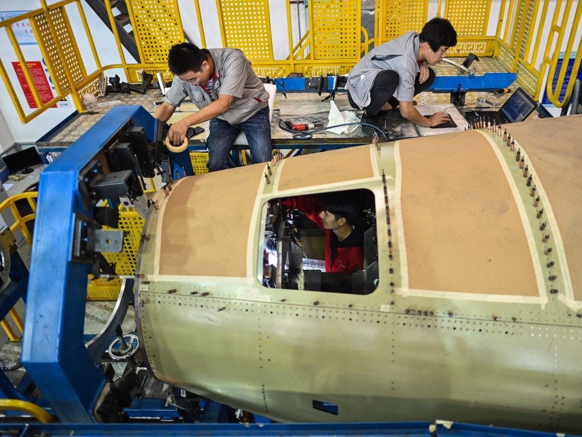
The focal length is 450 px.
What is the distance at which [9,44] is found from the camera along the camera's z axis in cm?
962

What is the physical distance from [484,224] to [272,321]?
1.31m

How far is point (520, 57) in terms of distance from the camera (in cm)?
667

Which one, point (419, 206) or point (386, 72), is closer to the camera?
point (419, 206)

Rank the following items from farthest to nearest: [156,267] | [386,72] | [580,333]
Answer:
1. [386,72]
2. [156,267]
3. [580,333]

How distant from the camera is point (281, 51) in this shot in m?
9.60

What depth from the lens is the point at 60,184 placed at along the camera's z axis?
2438 millimetres

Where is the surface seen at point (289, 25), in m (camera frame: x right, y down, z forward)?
(-0.03, -2.89, 6.66)

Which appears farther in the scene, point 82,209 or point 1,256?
point 1,256

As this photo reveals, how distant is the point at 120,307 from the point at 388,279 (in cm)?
205

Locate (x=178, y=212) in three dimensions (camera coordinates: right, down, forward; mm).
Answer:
(-759, -39, 3012)

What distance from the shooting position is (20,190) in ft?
28.3

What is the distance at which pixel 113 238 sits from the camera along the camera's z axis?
2.50 meters

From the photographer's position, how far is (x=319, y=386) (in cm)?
259

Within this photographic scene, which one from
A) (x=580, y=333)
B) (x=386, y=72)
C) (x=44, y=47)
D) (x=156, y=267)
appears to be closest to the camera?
(x=580, y=333)

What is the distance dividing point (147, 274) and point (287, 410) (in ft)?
3.97

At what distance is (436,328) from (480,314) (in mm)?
235

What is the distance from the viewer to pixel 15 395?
3170mm

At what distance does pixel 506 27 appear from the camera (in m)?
7.12

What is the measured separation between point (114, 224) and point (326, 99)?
14.8ft

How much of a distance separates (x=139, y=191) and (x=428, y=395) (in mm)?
2164

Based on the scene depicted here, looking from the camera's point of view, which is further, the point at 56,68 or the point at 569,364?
the point at 56,68

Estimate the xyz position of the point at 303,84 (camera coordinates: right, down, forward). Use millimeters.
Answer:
(193, -2031, 6766)
